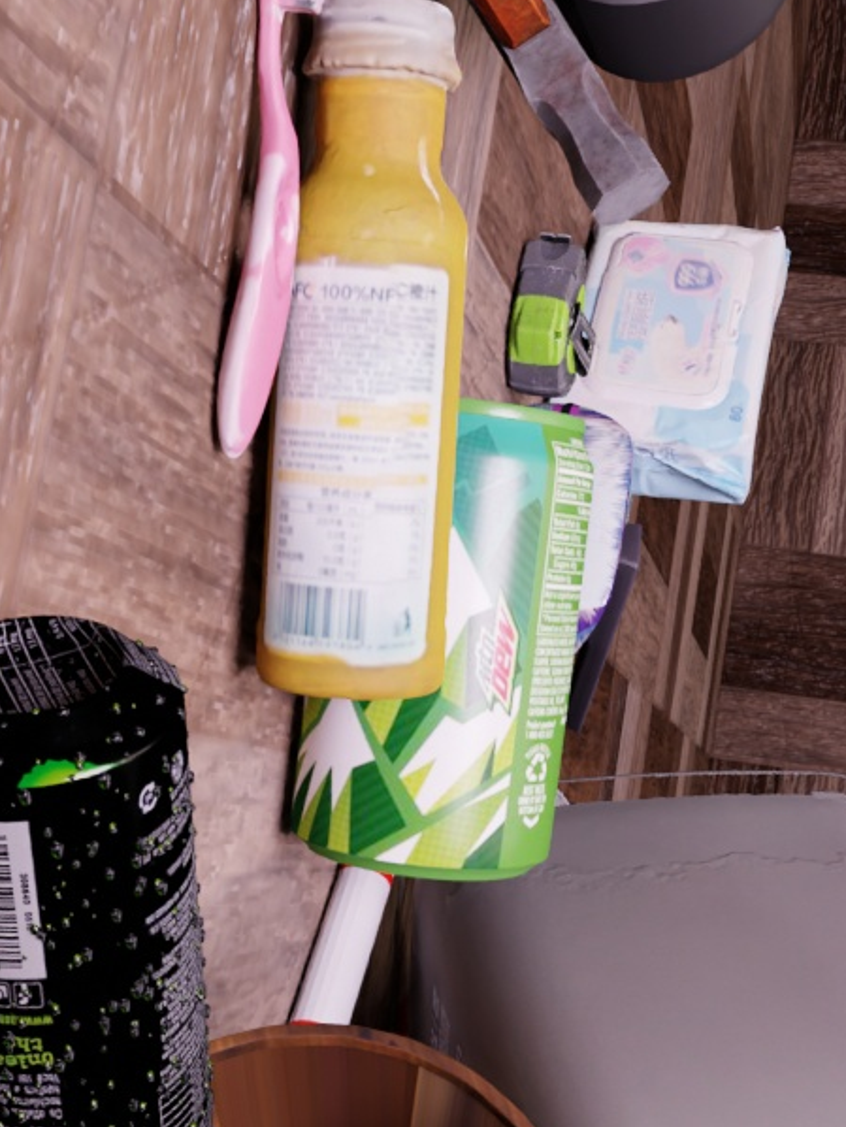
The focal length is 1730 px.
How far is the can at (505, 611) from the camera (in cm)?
54.9
